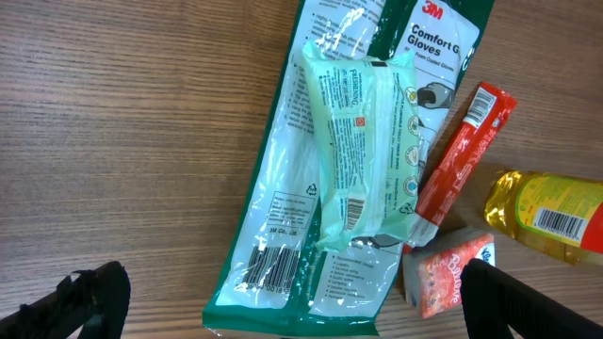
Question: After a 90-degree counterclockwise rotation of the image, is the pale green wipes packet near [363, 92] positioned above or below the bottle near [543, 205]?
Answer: Below.

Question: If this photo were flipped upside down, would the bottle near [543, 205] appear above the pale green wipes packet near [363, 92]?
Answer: Yes.

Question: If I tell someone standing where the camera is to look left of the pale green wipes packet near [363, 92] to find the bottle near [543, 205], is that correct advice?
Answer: No.

